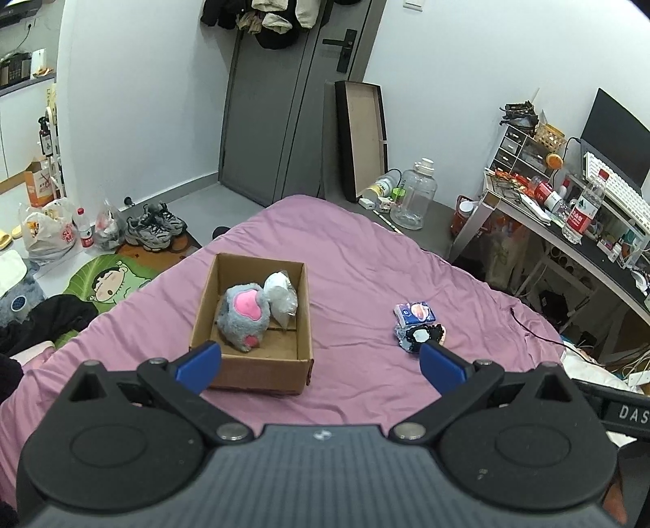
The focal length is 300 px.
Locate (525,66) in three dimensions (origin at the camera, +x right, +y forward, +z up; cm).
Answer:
(75.0, 72.7, 75.2)

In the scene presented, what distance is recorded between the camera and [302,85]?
1253mm

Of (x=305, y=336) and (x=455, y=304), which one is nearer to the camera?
(x=305, y=336)

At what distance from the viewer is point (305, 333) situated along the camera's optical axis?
1.370ft

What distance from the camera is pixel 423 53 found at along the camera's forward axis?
0.922 metres

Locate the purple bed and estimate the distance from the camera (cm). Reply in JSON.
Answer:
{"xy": [357, 259], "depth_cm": 70.3}

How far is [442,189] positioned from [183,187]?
4.540 feet

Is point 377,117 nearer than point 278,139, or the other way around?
point 377,117

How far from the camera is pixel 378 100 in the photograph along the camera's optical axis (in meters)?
1.094

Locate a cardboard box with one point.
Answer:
(302, 325)

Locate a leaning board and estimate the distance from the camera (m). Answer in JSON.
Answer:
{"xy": [361, 138], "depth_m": 1.048}

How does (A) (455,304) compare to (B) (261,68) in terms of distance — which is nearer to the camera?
(A) (455,304)

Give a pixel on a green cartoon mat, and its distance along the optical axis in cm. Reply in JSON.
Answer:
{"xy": [109, 280], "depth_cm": 102.7}

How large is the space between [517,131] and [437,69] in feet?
1.335

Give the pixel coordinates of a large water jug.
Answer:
(414, 195)

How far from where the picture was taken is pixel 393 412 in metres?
0.418

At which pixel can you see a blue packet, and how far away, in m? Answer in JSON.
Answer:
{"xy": [414, 313], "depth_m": 0.576}

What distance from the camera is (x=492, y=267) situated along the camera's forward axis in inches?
40.18

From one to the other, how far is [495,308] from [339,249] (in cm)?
42.3

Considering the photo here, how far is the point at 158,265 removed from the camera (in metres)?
1.162

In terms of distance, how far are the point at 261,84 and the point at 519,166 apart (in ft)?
4.232

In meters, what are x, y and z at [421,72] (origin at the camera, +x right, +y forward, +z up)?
(0.396, 0.969, 0.790)

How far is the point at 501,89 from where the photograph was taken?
834 millimetres
